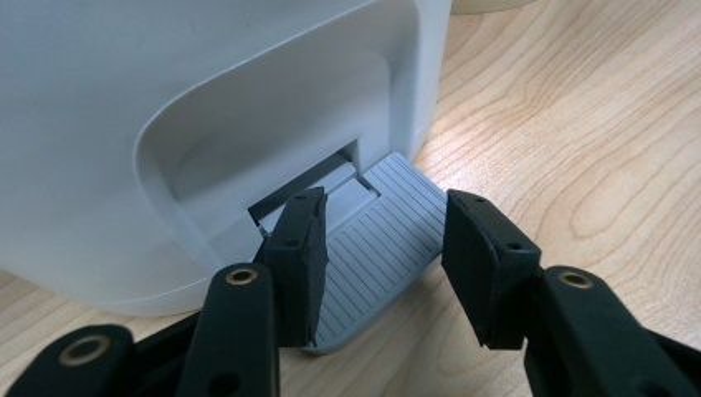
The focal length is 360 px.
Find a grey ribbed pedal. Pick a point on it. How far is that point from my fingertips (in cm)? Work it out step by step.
Where the fingertips would meet: pixel (381, 222), depth ≈ 11.4 cm
Grey ribbed pedal: pixel (386, 245), depth ≈ 9.9 cm
Ahead = object depth − fingertip depth = 9.9 − 11.4 = -1.5 cm
Right of the fingertips ≈ 0.0 cm
Down from the fingertips ≈ 0.5 cm
Distance = √(ahead² + right² + down²) = √((-1.5)² + 0.0² + 0.5²) = 1.6 cm
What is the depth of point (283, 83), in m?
0.074
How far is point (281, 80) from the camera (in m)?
0.073
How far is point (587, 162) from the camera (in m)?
0.140
